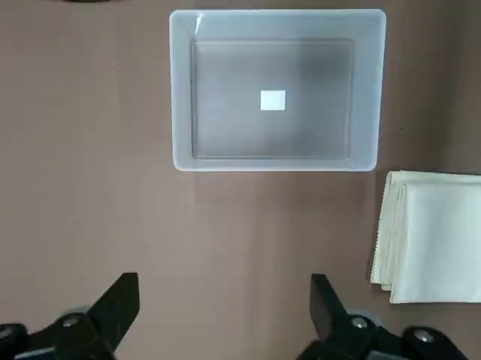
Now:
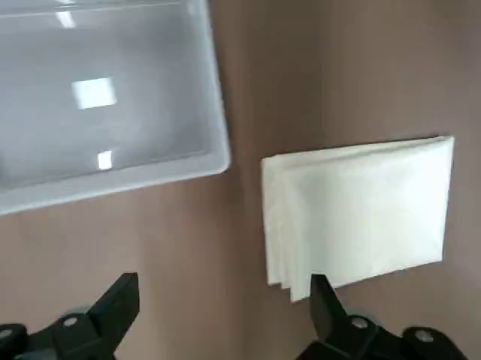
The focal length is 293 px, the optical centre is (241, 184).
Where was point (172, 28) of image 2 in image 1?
[339, 61]
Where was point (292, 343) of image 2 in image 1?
hidden
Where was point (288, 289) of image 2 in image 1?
[389, 291]
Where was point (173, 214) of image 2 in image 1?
[307, 202]
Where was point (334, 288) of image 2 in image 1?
[432, 304]
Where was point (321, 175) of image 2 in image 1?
[439, 195]
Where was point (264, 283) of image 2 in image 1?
[367, 280]
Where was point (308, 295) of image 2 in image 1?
[407, 302]
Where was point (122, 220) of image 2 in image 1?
[267, 199]
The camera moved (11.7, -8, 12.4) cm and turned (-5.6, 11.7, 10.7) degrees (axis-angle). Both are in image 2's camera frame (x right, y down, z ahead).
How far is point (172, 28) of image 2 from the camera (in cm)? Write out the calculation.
Same point in image 1: (339, 61)
Lens distortion: small
With the camera's turn undone = (339, 61) rotated by (5.6, -11.7, -10.7) degrees = (252, 20)
Shift in x = 252 - 172 = 80 px
Pixels from centre = 252 - 241 = 11 px
Depth = (focal length * move right - pixels from centre * move ahead) / shift = (293 * 11.7 - 11 * 12.4) / 80 = (3428.1 - 136.4) / 80 = 3291.7 / 80 = 41.1 cm
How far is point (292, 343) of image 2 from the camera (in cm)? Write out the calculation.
Same point in image 1: hidden, so can't triangulate
Depth by eye ~ 56.1 cm
